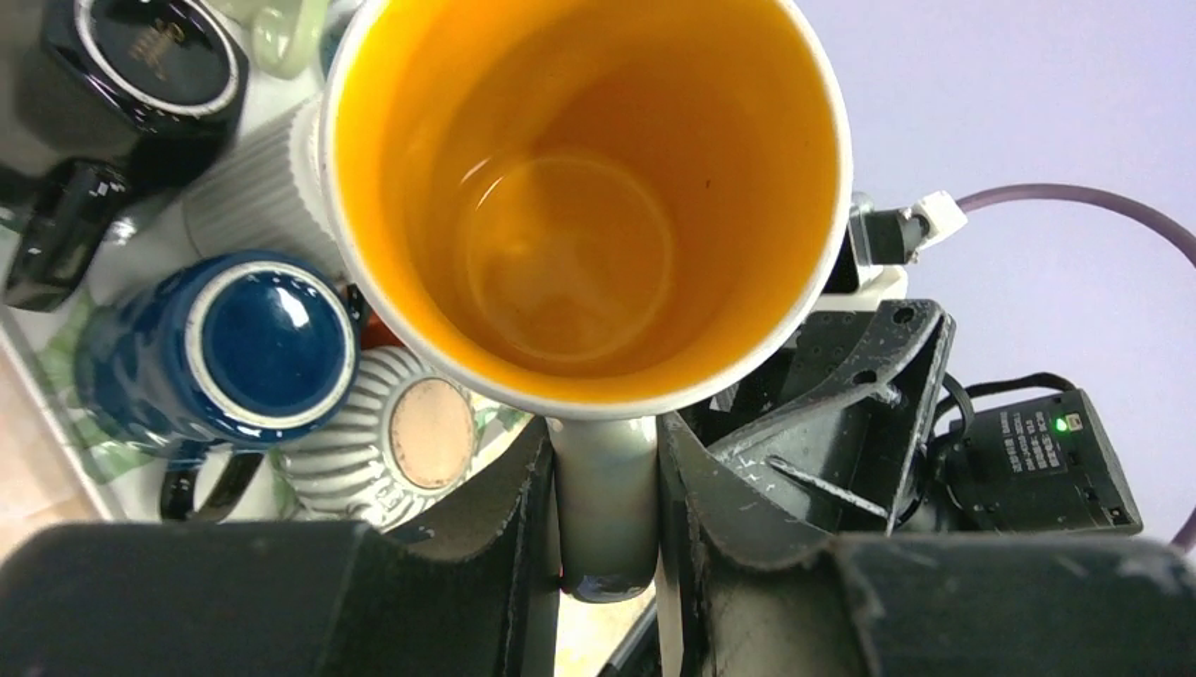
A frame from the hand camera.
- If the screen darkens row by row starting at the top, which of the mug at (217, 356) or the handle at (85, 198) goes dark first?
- The handle
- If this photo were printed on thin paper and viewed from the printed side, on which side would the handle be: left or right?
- Left
